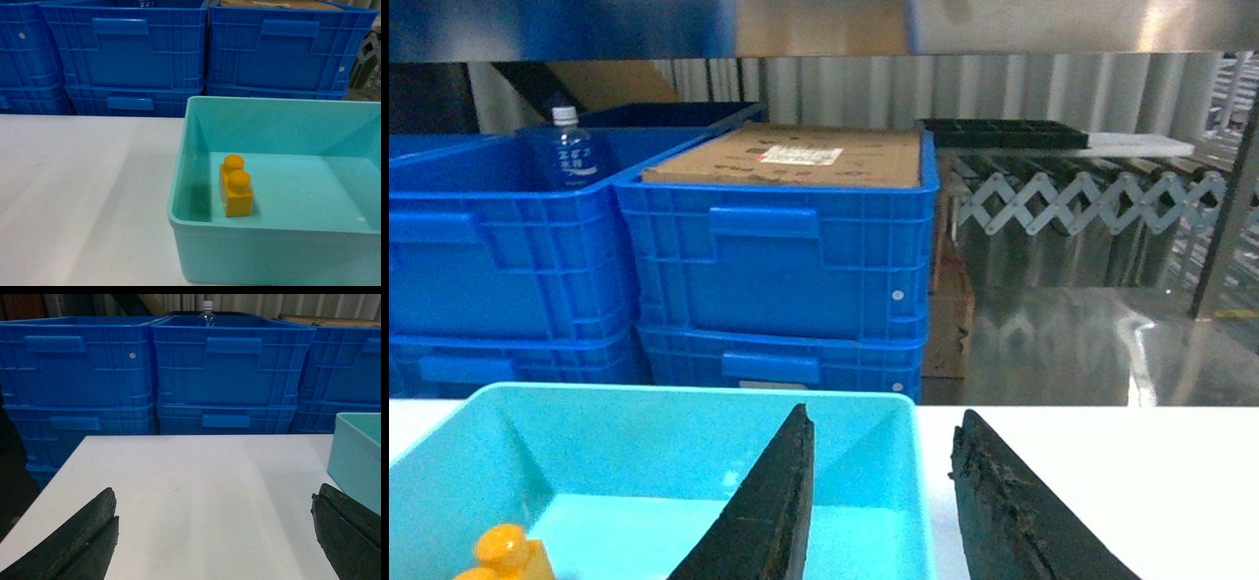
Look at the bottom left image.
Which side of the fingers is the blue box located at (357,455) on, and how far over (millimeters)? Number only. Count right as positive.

+212

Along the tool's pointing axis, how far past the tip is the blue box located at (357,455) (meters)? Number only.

0.195

